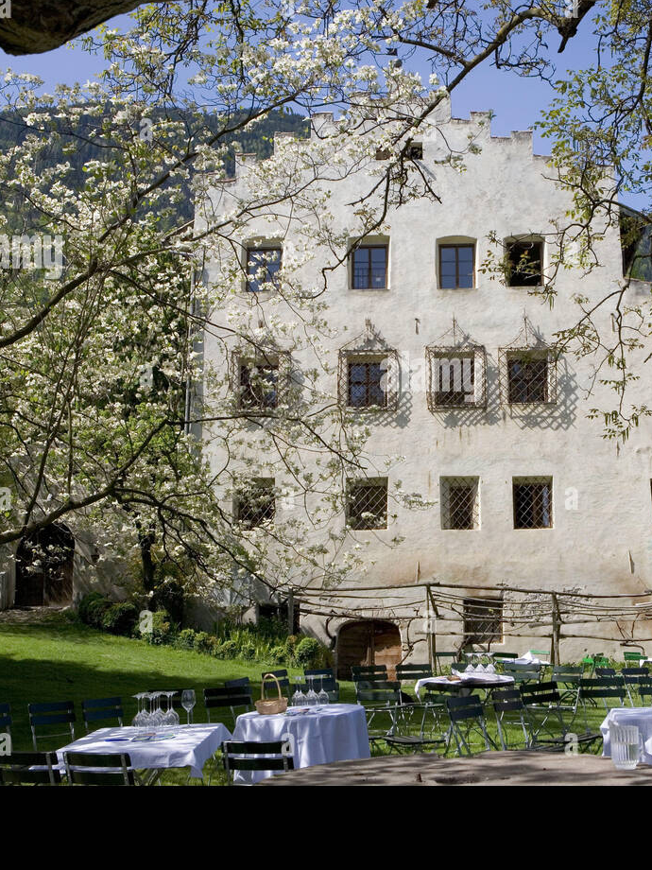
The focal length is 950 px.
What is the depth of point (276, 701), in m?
9.09
